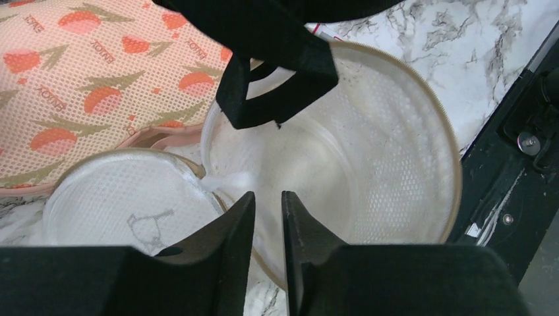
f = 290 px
<question>how far away is the spot at (494, 215) from the camera in this shot
No need to be exact.</question>
<answer>0.31 m.</answer>
<question>how far away is the spot at (462, 97) from the camera in this shot
No need to be exact.</question>
<answer>0.34 m.</answer>
<question>how far away is the spot at (471, 114) from the camera in this shot
No need to be exact.</question>
<answer>0.34 m.</answer>
<question>how far away is the spot at (74, 102) from the camera in this shot
No need to be exact.</question>
<answer>0.22 m.</answer>
<question>how far away is the spot at (91, 43) from the camera in this shot
No need to be exact.</question>
<answer>0.23 m.</answer>
<question>how far away is the spot at (264, 26) from the camera in this shot
No need to be exact.</question>
<answer>0.09 m.</answer>
